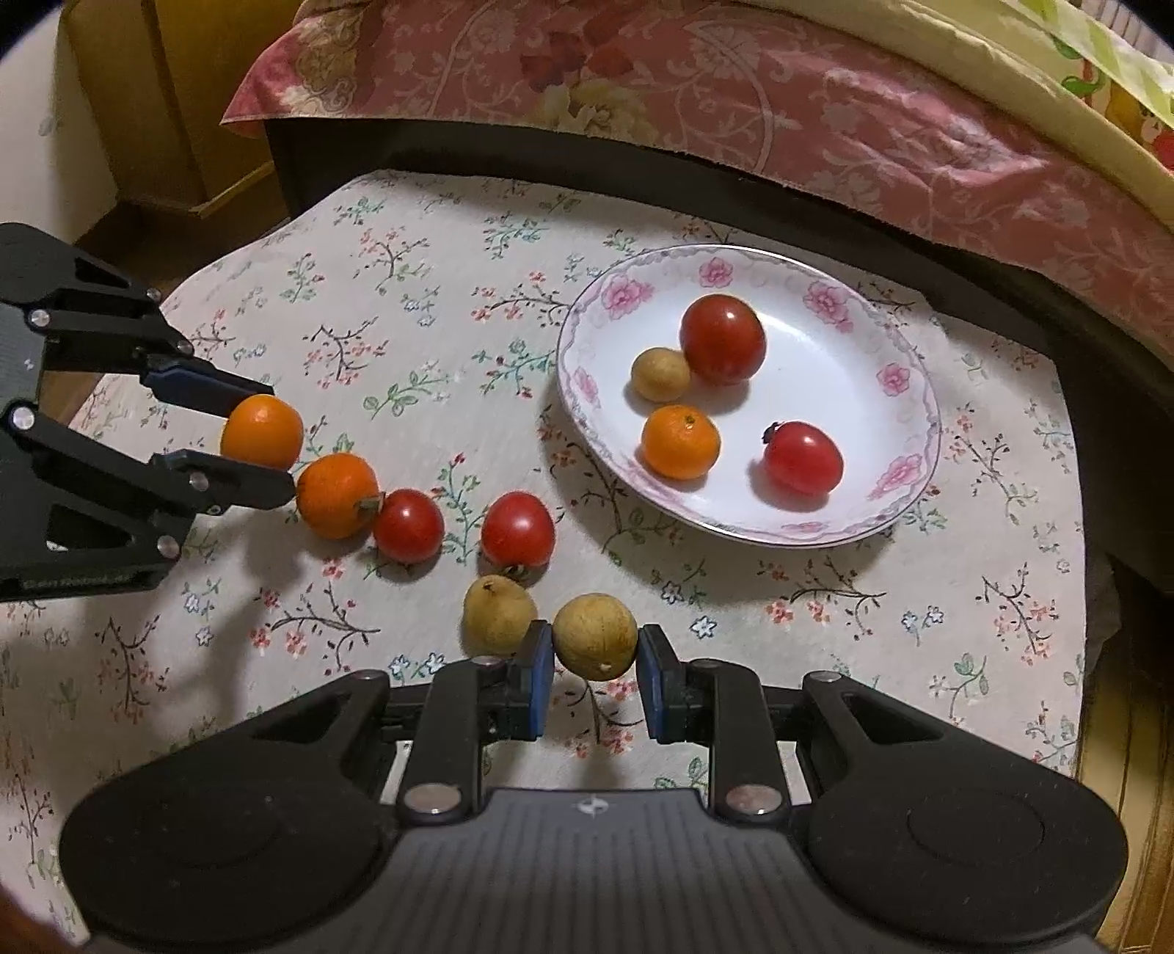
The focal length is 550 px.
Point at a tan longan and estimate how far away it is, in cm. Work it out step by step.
Location: (592, 635)
Edges: (595, 593), (595, 681)
Size in pixels = 681 - 593 = 88 px
Real size ≈ 2.3 cm
Depth = focal length · real size / size in pixels = 550 · 2.3 / 88 = 14.4 cm
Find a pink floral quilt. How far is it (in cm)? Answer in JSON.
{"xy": [735, 86], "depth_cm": 24.9}
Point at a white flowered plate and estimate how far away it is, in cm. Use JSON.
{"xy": [897, 380], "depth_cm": 24.1}
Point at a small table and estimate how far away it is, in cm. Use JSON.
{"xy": [411, 307], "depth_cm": 29.0}
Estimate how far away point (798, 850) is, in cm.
4.8
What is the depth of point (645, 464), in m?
0.224
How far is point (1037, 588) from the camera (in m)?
0.208
